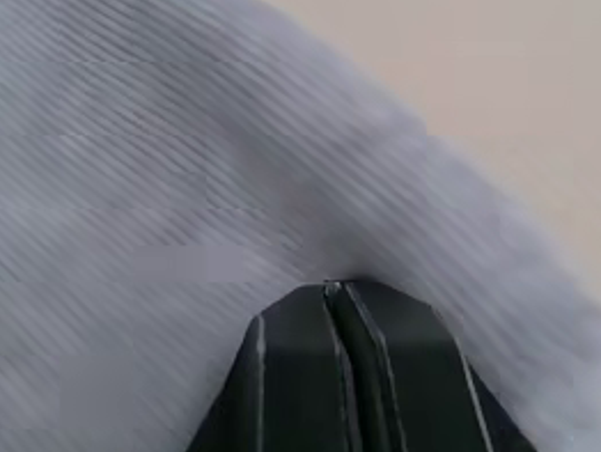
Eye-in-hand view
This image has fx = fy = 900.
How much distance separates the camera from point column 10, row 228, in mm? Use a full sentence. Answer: The z-distance from the camera to point column 10, row 228 is 101 mm.
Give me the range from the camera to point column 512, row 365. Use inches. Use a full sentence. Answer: The estimated depth of point column 512, row 365 from the camera is 3.3 in.
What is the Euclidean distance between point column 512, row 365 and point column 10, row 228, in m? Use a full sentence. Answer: The straight-line distance between point column 512, row 365 and point column 10, row 228 is 0.056 m.
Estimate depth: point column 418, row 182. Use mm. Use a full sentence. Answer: Looking through the camera, point column 418, row 182 is about 90 mm away.
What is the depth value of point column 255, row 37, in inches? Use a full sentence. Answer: From the lens, point column 255, row 37 is about 3.9 in away.
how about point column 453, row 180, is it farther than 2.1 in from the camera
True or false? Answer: true
